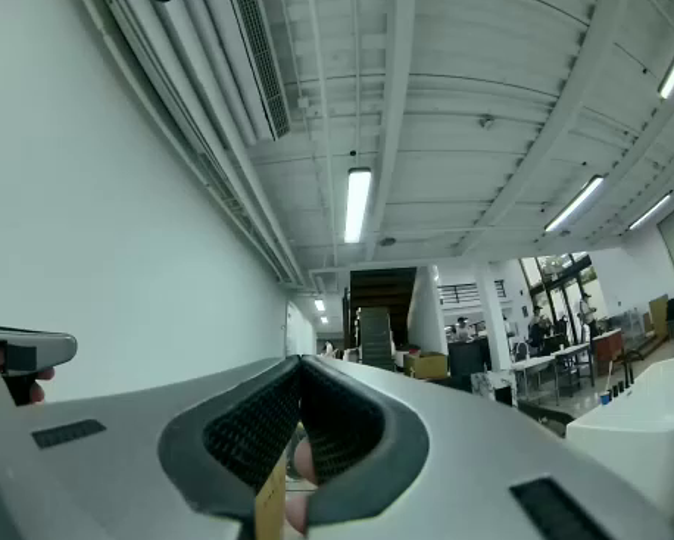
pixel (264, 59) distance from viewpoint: 891 millimeters.
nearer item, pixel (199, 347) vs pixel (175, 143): Pixel (175, 143).
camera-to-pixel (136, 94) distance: 765 millimeters.
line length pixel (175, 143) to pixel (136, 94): 428 millimeters.
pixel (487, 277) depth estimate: 3243 millimeters.
